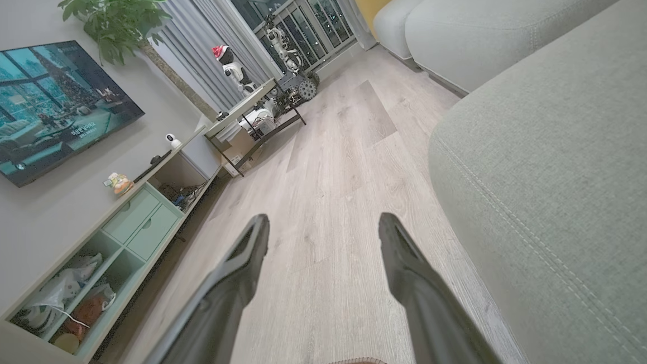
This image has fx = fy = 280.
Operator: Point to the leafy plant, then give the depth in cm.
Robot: (x=113, y=10), 258 cm
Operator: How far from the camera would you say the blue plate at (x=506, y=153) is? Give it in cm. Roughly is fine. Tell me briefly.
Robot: This image doesn't seem to have a blue plate in it.
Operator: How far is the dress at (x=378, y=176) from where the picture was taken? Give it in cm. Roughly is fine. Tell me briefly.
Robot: I don't see any dress in this image.
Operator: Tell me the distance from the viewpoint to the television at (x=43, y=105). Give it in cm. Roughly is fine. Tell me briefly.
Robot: The television at (x=43, y=105) appears at a camera distance of 172 cm.
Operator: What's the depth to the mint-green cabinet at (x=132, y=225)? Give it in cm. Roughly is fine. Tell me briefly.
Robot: Measured from the camera, the mint-green cabinet at (x=132, y=225) is 155 cm away.
